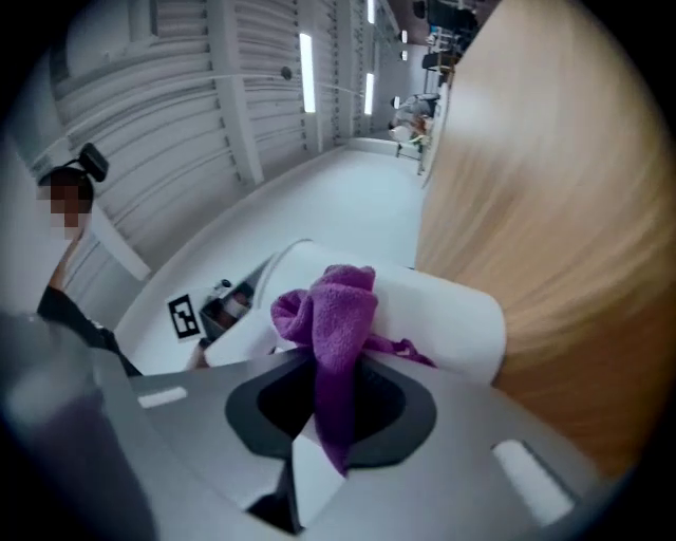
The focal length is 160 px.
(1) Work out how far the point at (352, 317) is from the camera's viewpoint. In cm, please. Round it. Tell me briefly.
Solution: The distance between the lens and the point at (352, 317) is 9 cm.
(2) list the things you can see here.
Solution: there's a purple cloth, a gray gripper, a wood-colored surface, a person with a pixelated face, a black and white square marker, a gray bin and some long bright lights.
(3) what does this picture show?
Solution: a gripper is holding a bunched purple cloth in a big white room, seen through a wide fisheye lens.
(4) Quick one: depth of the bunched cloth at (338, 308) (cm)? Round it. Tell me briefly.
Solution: Along the camera's viewing axis, the bunched cloth at (338, 308) is 9 cm out.
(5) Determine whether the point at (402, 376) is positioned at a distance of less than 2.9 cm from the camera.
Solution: No.
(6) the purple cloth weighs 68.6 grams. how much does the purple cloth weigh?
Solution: it weighs 68.6 grams.
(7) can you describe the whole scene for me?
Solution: a gray gripper with a dark opening has a fuzzy purple cloth between its jaws, with a rounded white surface just behind it. a large wood-colored surface fills the right side, and a person with a blurred face is on the left. behind them is a white room with ridged walls or ceiling and long bright lights.
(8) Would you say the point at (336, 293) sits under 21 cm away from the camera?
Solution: Yes.
